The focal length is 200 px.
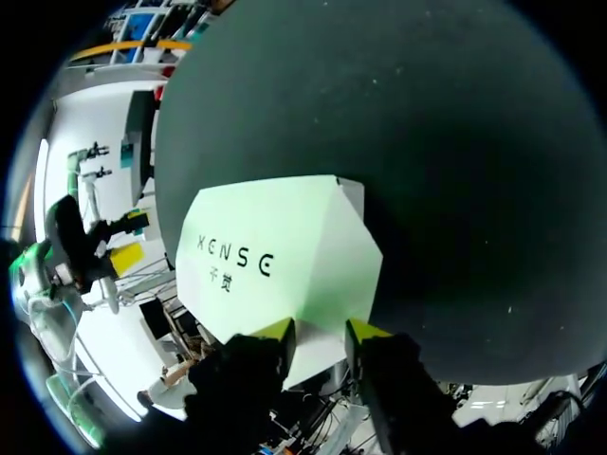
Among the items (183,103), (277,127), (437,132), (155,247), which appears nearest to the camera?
(437,132)

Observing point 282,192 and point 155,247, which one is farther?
point 155,247

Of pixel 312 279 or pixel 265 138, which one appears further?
pixel 265 138

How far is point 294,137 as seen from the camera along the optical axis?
167mm

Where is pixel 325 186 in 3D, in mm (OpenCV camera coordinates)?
(5, -35, 120)

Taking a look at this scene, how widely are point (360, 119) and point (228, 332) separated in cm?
21.0

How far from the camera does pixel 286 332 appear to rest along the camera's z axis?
0.337 feet

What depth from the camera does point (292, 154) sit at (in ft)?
0.57

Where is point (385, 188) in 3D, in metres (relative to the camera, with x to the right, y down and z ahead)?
(0.050, -0.040, 0.136)

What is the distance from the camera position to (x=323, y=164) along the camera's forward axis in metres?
0.16

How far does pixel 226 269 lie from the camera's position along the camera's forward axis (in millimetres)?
156

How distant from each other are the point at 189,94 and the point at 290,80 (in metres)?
0.33

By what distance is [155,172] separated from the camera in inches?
19.84

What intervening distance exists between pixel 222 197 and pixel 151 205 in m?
2.76

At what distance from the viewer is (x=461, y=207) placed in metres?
0.11

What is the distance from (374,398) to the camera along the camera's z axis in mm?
58

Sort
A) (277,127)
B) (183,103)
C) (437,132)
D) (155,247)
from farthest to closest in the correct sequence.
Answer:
(155,247) → (183,103) → (277,127) → (437,132)

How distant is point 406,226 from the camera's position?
0.442ft

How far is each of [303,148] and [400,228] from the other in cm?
10.9

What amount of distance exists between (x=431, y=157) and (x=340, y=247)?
3.53 inches

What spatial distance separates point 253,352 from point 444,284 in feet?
0.45

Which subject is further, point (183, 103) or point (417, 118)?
point (183, 103)

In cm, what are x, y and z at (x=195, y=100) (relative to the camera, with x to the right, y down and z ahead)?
(-23.9, -28.0, 26.1)
